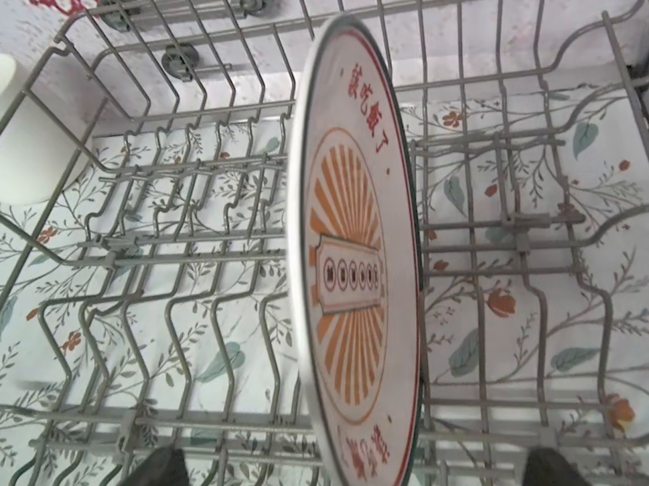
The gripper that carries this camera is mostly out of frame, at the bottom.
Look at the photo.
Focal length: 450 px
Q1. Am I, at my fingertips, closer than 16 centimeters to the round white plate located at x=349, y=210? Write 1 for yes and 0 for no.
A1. 1

